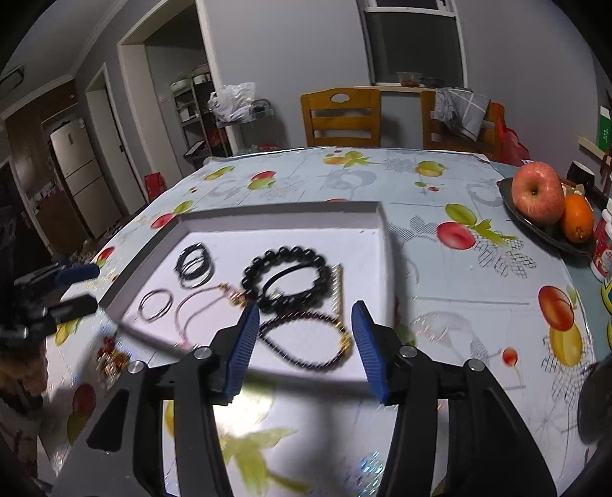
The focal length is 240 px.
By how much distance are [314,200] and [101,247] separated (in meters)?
3.096

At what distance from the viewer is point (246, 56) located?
39.79 inches

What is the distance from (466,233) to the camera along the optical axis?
239 mm

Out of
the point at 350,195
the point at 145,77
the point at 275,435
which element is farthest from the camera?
the point at 145,77

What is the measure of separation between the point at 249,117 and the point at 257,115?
49mm

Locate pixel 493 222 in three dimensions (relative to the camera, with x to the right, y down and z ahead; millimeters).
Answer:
(260, -39, 243)

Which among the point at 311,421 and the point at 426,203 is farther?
the point at 426,203

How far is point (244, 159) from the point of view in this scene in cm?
60.8

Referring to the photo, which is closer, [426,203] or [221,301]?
[221,301]

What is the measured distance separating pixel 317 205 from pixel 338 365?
17.7cm

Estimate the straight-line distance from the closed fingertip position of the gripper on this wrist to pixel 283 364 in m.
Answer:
0.060

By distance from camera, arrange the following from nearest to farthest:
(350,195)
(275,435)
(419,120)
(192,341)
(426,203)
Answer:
1. (275,435)
2. (192,341)
3. (426,203)
4. (350,195)
5. (419,120)

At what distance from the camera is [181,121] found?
2.095 metres

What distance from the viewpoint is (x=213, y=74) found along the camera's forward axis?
1.141 metres

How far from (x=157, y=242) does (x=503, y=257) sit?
446 millimetres

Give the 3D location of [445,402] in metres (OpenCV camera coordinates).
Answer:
(0.097, 0.103, 0.114)

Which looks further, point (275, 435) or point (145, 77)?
point (145, 77)

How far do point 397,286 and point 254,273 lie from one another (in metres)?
0.139

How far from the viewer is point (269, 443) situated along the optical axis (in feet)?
0.380

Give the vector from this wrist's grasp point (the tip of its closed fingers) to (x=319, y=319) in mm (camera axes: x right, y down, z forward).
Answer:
(12, 20, 59)

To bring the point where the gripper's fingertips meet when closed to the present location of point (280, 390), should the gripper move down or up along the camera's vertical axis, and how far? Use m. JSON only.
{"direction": "down", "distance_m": 0.063}

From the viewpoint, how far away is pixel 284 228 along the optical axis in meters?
0.296

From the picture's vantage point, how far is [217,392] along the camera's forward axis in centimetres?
6.2

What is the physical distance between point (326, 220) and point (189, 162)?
269.4cm

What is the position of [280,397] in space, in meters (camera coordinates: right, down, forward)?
(-0.016, 0.103, 0.143)

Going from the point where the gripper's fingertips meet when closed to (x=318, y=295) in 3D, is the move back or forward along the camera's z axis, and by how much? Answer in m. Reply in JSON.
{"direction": "forward", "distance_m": 0.071}

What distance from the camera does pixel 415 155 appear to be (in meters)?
0.450
